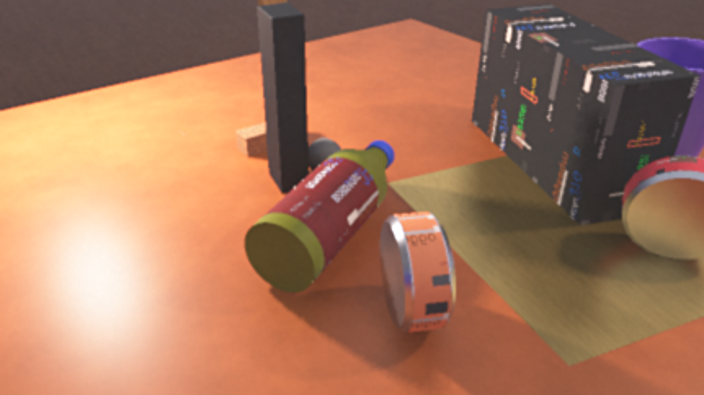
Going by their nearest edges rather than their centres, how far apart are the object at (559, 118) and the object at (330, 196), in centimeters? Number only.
14
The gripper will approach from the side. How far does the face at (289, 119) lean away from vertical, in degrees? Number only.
0
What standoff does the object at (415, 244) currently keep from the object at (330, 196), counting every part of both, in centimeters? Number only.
3
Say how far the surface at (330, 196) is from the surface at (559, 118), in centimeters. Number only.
24
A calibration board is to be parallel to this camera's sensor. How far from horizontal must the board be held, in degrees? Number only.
58
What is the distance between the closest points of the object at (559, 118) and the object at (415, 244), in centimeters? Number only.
17
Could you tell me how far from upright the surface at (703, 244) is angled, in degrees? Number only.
0
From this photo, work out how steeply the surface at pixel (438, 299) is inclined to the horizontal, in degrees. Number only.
78
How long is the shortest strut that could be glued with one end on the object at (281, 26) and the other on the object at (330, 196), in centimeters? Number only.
3
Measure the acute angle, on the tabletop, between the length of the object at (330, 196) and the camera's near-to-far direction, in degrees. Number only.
26
